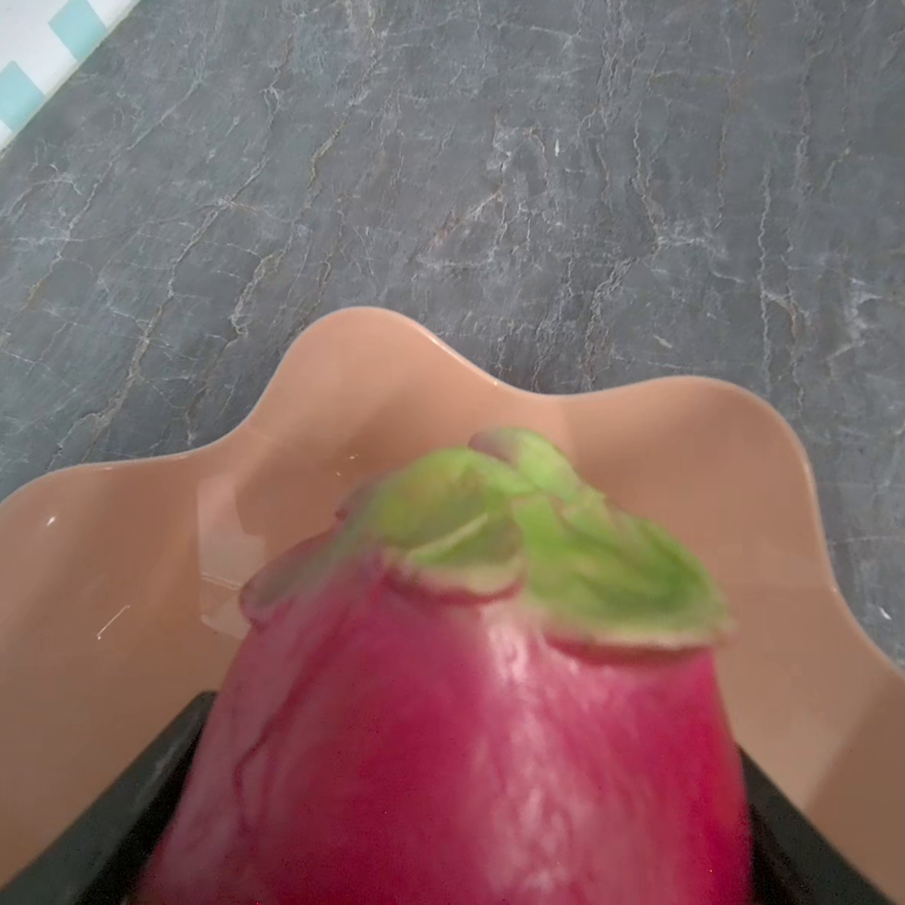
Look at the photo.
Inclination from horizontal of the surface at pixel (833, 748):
52 degrees
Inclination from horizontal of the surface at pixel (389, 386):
49 degrees
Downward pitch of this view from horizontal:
70 degrees
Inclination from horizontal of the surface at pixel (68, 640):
43 degrees
